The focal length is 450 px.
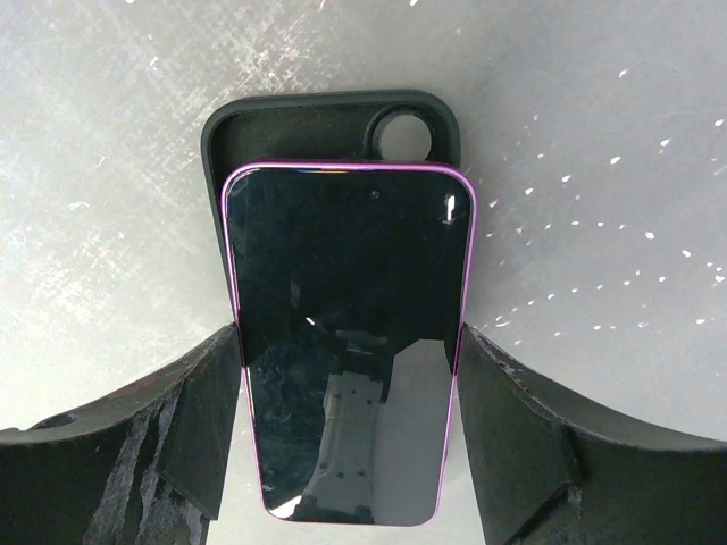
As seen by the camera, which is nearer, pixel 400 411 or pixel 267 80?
pixel 267 80

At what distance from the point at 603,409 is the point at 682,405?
5.34 inches

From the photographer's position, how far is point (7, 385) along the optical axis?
0.18 metres

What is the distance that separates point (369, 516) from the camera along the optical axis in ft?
0.57

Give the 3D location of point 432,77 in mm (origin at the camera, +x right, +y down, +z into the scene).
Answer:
(20, -58, 129)

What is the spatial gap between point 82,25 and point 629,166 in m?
0.17

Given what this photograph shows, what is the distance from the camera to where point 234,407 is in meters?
0.13

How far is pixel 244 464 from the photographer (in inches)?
7.98

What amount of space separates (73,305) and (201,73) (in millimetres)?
101

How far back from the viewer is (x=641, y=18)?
0.12m

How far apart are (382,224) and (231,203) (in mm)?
42

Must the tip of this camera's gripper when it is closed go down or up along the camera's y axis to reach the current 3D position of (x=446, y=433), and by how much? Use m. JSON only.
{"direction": "down", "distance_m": 0.035}

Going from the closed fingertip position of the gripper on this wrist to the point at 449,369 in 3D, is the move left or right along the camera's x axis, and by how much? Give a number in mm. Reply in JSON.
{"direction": "right", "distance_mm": 32}

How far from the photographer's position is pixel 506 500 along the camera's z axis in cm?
10.0

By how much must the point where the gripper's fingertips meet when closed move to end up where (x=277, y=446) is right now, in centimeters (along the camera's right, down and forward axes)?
(-2.7, 4.2, 1.2)

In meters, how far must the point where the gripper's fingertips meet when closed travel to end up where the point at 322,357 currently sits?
0.01

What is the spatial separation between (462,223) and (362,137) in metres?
0.04

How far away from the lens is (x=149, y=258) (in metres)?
0.16

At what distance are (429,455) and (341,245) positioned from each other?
87 mm

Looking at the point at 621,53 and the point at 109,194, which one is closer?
the point at 621,53

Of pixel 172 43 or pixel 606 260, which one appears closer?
pixel 172 43

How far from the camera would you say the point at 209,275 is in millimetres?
159

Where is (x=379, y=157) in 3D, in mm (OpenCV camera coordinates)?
(5, -37, 138)

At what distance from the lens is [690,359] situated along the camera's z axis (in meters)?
0.17

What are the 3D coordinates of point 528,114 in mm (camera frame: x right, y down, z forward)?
(50, -49, 133)
